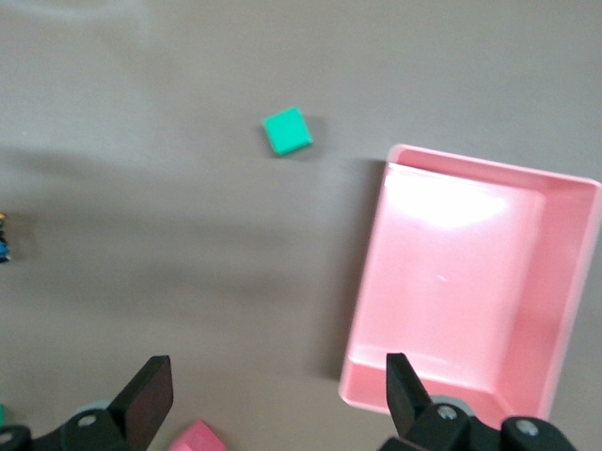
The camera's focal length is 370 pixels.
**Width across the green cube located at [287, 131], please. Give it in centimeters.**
about 5.2 cm

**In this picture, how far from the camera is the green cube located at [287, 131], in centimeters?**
about 47.7 cm

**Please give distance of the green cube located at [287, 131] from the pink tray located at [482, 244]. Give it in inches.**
about 12.4 in

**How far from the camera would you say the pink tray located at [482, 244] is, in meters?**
about 0.513 m

